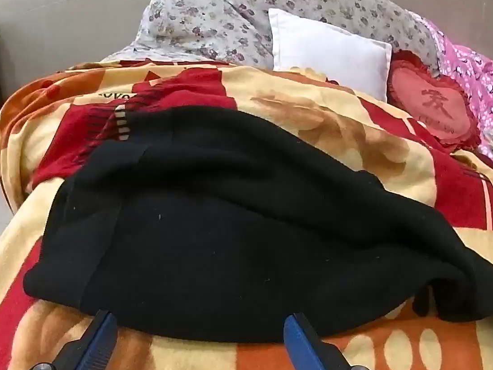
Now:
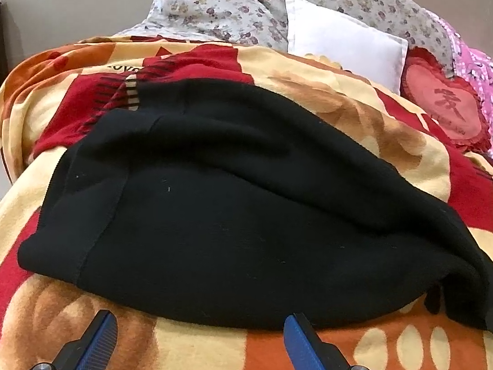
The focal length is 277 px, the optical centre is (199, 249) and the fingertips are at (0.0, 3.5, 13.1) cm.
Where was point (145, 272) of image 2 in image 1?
[141, 295]
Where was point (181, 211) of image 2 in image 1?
[172, 237]
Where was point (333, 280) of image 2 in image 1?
[318, 292]
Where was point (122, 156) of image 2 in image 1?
[116, 186]
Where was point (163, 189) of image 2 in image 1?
[156, 216]
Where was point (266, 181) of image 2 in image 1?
[252, 203]
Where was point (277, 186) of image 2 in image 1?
[264, 207]
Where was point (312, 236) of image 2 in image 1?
[298, 253]
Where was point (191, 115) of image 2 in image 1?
[178, 144]
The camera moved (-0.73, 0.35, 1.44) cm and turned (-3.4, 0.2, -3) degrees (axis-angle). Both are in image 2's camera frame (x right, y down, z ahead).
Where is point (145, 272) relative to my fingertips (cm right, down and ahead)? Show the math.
Same point in image 1: (141, 295)
Lens distortion: small
With the camera's turn undone = (141, 295) rotated by (3.4, -0.2, 3) degrees = (139, 275)
Shift in x = 139 − 145 = -6 px, too small to triangulate
Depth by eye ≈ 15.4 cm
Right of the camera = (x − centre x) × depth ÷ focal length = (145 − 199) × 15.4 ÷ 277 = -3.0 cm
Down from the camera = (y − centre y) × depth ÷ focal length = (272 − 249) × 15.4 ÷ 277 = 1.3 cm
Offset = (right, down, depth) − fingertips = (-3.0, 1.3, 15.4) − (0.0, 3.5, 13.1) = (-3.0, -2.2, 2.3) cm
Is that point where the fingertips would close? no
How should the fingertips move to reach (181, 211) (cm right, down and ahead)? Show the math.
Same point in image 1: (172, 237)
Lens distortion: small
With the camera's turn undone = (172, 237) rotated by (3.4, -0.2, 3) degrees = (172, 219)
Shift in x = 172 − 181 = -9 px, too small to triangulate
Depth by eye ≈ 17.7 cm
Right of the camera = (x − centre x) × depth ÷ focal length = (181 − 199) × 17.7 ÷ 277 = -1.2 cm
Down from the camera = (y − centre y) × depth ÷ focal length = (211 − 249) × 17.7 ÷ 277 = -2.4 cm
Offset = (right, down, depth) − fingertips = (-1.2, -2.4, 17.7) − (0.0, 3.5, 13.1) = (-1.2, -5.9, 4.6) cm
Is that point where the fingertips would close? no
